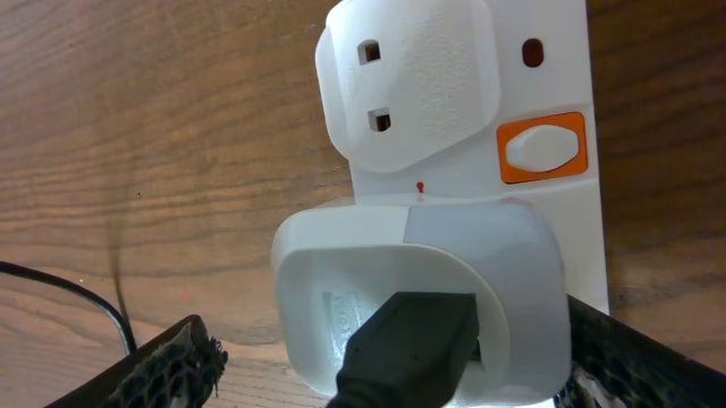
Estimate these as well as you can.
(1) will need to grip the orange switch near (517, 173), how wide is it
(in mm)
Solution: 21mm.
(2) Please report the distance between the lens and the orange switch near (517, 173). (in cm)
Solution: 9.4cm.
